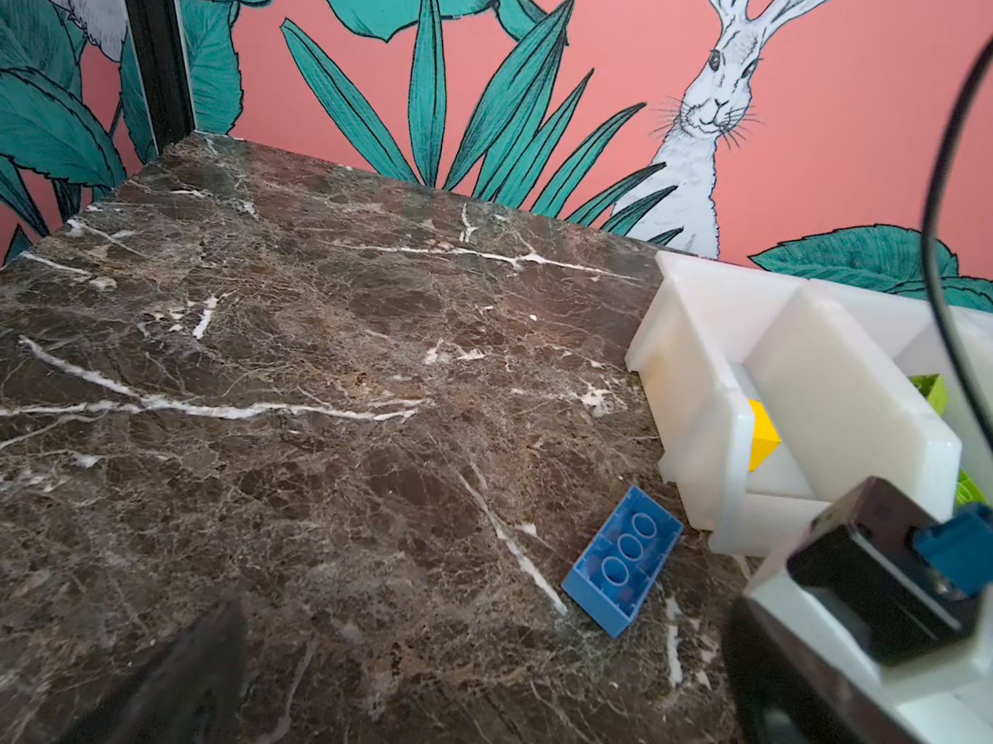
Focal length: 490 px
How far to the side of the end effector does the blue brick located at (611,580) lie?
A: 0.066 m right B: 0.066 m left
A: 0.066 m right
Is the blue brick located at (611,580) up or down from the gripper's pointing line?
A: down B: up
A: down
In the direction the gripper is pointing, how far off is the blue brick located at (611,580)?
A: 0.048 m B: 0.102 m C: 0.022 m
B: 0.102 m
